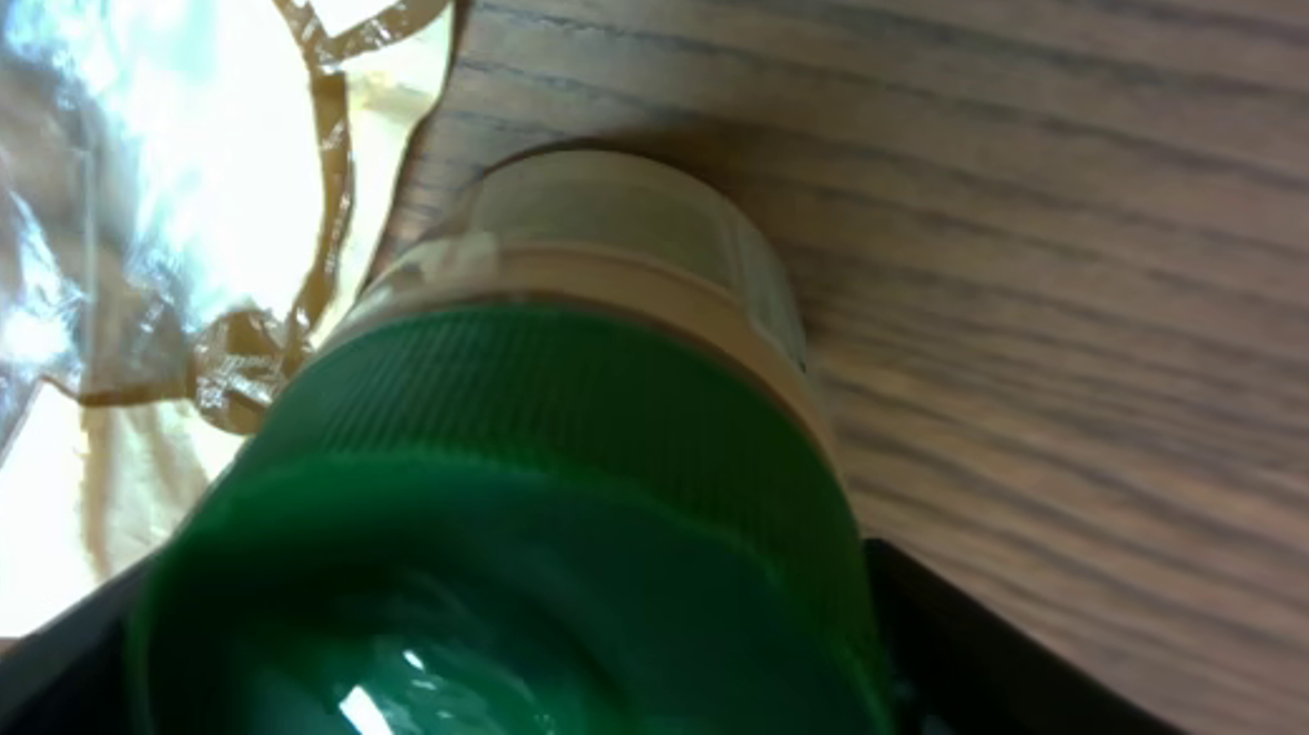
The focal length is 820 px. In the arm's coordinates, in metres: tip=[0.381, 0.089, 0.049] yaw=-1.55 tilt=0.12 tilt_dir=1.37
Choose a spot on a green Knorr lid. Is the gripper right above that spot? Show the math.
Green Knorr lid: at (517, 542)
Spot straight below the gripper: (595, 350)
Error right in the image ≈ 0.001 m
Error up in the image ≈ 0.027 m (measured in the arm's xy plane; from this camera angle, the point appears below the landing spot)
Image right, in the arm's axes = (cos(yaw), sin(yaw)) = (cos(-1.55), sin(-1.55)) = (0.021, -1.000)
Image up, in the arm's axes = (-sin(yaw), cos(yaw)) = (1.000, 0.021)
Move = error right * image right + error up * image up = 0.001 * (0.021, -1.000) + 0.027 * (1.000, 0.021) = (0.027, 0.000) m
Target = tip + move = (0.381, 0.089) + (0.027, 0.000) = (0.408, 0.089) m
Length of the move = sqrt(0.027^2 + 0.000^2) = 0.027 m
Lined up (within 0.02 m)? 0.027 >= 0.02, so no
